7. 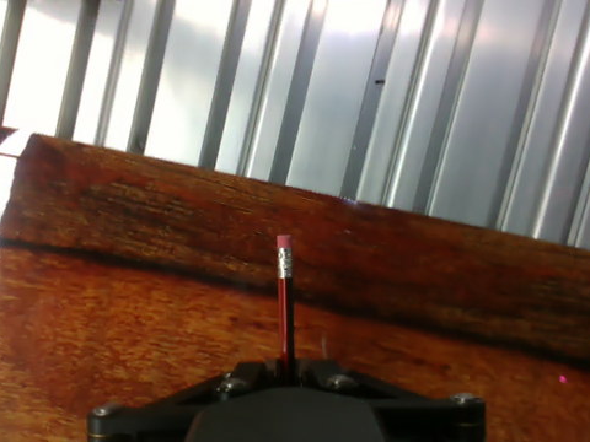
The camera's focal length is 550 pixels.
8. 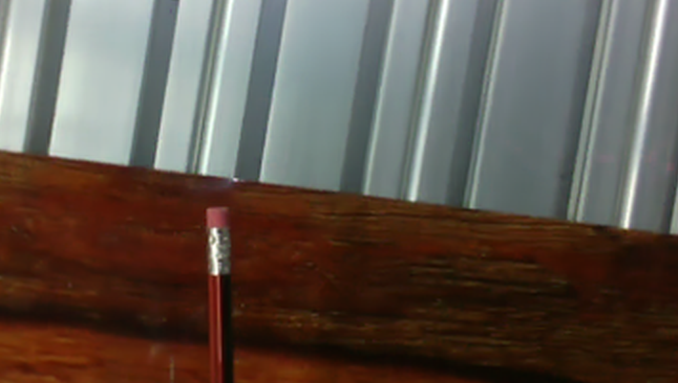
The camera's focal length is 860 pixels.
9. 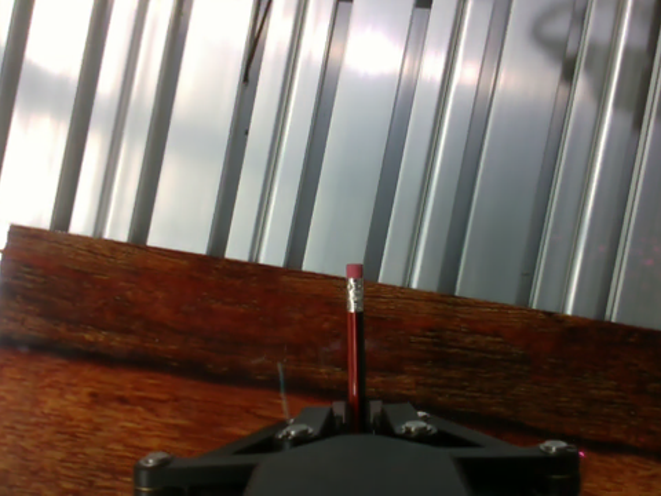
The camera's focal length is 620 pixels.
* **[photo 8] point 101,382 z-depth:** 31.2 cm.
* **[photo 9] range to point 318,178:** 31.7 cm.
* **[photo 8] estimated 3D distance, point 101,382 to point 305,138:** 11.7 cm.
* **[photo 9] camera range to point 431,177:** 31.4 cm.
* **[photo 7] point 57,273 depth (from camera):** 30.7 cm.
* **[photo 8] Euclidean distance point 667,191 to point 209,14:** 18.3 cm.
